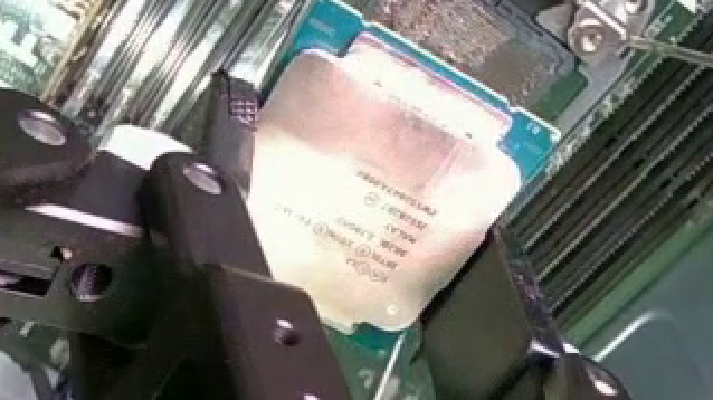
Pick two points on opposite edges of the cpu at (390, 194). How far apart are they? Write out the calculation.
Real span ≈ 4.3 cm
Edges: (258, 115), (475, 245)
Span in the image = √((475 − 258)² + (245 − 115)²) = 253 px
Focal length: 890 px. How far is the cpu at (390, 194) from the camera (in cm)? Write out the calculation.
Distance from the camera = focal length × real span / span in the image = 890 × 4.3 / 253 = 15.1 cm
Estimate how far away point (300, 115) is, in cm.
14.2
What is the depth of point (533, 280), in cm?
14.6
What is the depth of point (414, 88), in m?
0.14
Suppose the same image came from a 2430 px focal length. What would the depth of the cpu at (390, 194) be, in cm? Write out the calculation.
Distance from the camera = focal length × real span / span in the image = 2430 × 4.3 / 253 = 41.3 cm
